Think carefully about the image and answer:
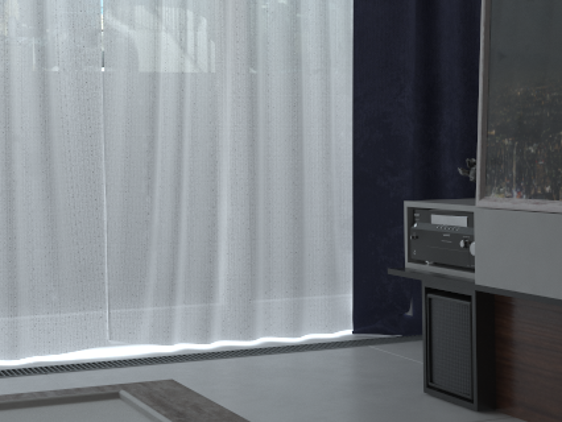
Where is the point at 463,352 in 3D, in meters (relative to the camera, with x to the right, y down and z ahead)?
(0.46, 0.35, 2.97)

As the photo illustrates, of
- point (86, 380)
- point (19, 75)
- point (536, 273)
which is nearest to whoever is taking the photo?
point (536, 273)

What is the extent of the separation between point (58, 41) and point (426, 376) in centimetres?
156

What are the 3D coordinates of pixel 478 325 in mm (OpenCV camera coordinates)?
(482, 278, 2908)

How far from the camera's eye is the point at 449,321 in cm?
302

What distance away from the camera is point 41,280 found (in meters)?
3.66

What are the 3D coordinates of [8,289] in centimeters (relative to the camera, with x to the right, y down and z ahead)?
(-85, 24, 360)

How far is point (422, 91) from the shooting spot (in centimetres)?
423

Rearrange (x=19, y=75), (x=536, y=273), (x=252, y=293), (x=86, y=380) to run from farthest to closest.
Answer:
(x=252, y=293) > (x=19, y=75) > (x=86, y=380) > (x=536, y=273)

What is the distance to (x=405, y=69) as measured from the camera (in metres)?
4.10

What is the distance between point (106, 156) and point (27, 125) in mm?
269

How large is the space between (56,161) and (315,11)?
3.48 ft

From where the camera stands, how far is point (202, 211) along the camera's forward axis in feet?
12.7

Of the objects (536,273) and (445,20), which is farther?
(445,20)

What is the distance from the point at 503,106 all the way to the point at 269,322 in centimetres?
148

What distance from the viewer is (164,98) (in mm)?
3823

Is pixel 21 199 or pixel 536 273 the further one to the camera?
pixel 21 199

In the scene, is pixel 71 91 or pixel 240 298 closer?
pixel 71 91

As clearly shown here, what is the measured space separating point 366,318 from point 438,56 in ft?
3.19

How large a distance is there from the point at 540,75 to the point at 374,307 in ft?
5.39

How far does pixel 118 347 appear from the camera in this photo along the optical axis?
3907 mm

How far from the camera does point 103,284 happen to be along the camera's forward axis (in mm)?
3736

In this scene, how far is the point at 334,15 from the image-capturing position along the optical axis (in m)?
4.08
